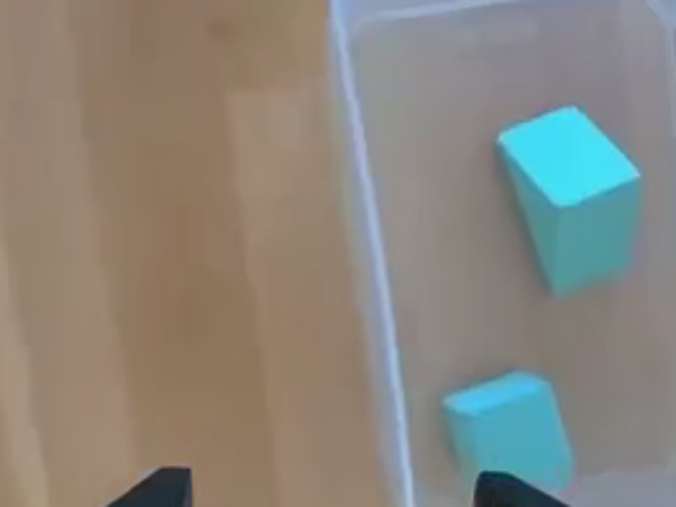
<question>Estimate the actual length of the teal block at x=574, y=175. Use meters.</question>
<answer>0.060 meters</answer>
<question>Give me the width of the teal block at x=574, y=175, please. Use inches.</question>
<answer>1.4 inches</answer>
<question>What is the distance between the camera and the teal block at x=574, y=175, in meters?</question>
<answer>0.265 meters</answer>
